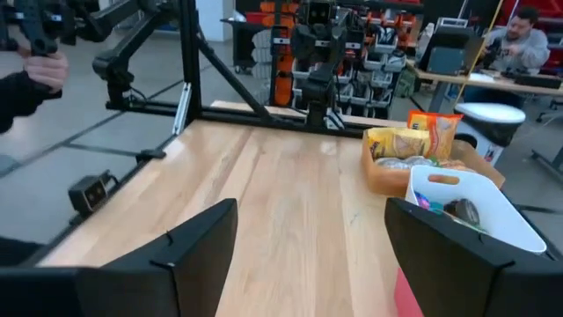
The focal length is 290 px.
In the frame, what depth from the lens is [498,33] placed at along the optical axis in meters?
2.315

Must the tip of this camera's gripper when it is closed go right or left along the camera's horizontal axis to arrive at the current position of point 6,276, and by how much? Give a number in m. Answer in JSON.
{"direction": "left", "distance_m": 0.045}

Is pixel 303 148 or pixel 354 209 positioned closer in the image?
pixel 354 209

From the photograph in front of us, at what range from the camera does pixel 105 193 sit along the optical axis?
0.496m

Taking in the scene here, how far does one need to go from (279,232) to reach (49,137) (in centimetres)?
275.3

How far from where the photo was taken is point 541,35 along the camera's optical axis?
2.283 meters

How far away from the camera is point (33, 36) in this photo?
499mm

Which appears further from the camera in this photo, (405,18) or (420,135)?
(405,18)

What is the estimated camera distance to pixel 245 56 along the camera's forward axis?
141.75 inches

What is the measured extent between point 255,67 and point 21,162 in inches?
80.94

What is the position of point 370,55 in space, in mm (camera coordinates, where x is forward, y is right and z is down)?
(2158, 667, -788)

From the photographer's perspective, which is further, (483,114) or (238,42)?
(238,42)

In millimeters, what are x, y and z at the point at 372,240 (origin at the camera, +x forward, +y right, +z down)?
(467, 147, 133)

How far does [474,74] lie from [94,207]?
8.229 ft

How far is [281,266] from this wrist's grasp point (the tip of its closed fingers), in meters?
0.330

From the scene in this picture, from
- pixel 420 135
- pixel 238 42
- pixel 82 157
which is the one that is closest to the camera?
pixel 420 135

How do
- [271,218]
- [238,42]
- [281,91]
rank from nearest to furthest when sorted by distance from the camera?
[271,218] → [281,91] → [238,42]

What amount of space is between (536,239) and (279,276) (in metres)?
0.351

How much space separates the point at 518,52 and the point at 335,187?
2598 mm

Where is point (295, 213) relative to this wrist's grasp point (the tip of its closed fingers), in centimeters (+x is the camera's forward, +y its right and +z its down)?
(40.6, 1.1, 7.8)

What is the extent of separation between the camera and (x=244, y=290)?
1.224ft

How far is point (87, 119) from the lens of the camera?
2765mm

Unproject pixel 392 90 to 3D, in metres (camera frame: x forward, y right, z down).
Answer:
(2.222, 0.858, -0.543)

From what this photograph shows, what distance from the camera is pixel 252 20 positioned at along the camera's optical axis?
3.634m

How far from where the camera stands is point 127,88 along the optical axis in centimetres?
86.2

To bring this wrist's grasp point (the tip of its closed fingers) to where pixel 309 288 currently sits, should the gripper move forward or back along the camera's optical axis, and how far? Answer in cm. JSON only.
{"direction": "forward", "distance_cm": 27.2}

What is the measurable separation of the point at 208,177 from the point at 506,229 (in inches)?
20.93
